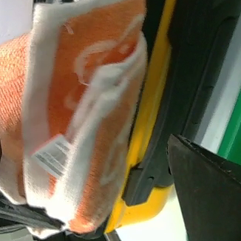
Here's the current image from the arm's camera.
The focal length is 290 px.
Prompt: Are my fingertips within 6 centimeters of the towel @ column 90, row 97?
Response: yes

